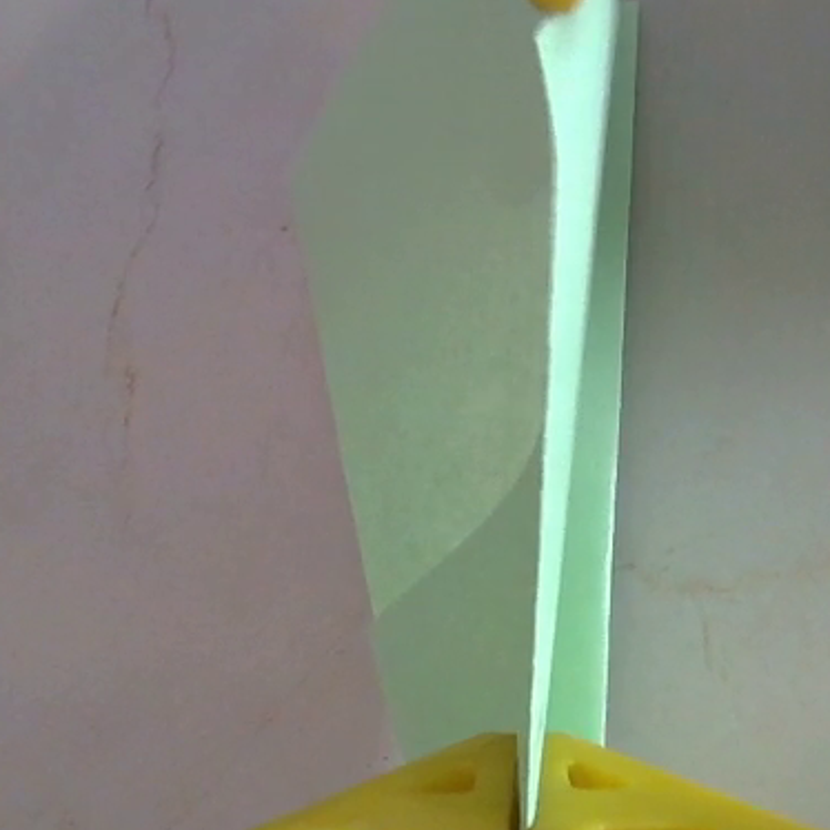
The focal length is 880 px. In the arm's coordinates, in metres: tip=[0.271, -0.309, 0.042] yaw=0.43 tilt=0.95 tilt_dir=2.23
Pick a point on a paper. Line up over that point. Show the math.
Paper: at (447, 227)
Going straight down, the gripper lands at: (582, 799)
Offset right in the image ≈ -0.018 m
Offset up in the image ≈ 0.096 m
Image right, in the arm's axes = (cos(yaw), sin(yaw)) = (cos(0.43), sin(0.43)) = (0.909, 0.417)
Image up, in the arm's axes = (-sin(yaw), cos(yaw)) = (-0.417, 0.909)
Move = offset right × image right + offset up × image up = -0.018 × (0.909, 0.417) + 0.096 × (-0.417, 0.909) = (-0.056, 0.080) m
Target = tip + move = (0.271, -0.309) + (-0.056, 0.080) = (0.215, -0.229) m
Distance to move = √((-0.056)² + 0.080²) = 0.098 m
Lined up to begin with (within 0.02 m)? 0.098 ≥ 0.02, so no
